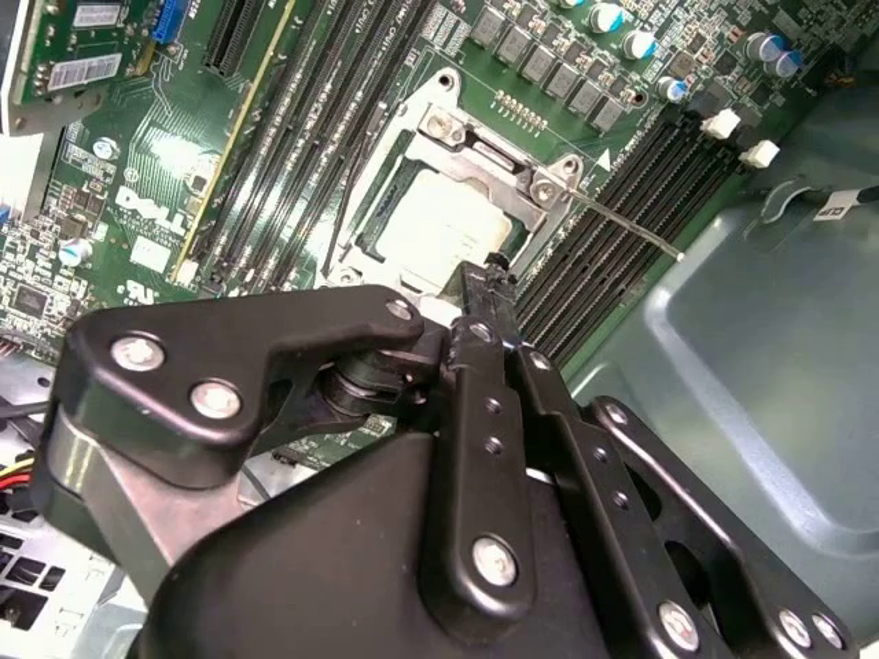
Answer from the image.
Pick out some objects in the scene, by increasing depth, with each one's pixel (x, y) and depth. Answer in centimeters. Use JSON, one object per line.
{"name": "black ram slot", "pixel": [236, 22], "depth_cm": 16.8}
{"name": "green motherboard", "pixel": [232, 147], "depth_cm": 16.9}
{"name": "blue capacitor", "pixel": [637, 44], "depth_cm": 17.6}
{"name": "blue capacitor", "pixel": [762, 47], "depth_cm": 17.9}
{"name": "white plastic connector", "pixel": [720, 126], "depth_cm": 18.1}
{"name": "blue capacitor", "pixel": [787, 65], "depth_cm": 18.1}
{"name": "blue capacitor", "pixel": [672, 89], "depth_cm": 18.4}
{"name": "white plastic connector", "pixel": [758, 157], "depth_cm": 18.6}
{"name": "black ram slot", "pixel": [675, 170], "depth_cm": 20.5}
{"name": "black cable", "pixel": [26, 427], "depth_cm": 23.3}

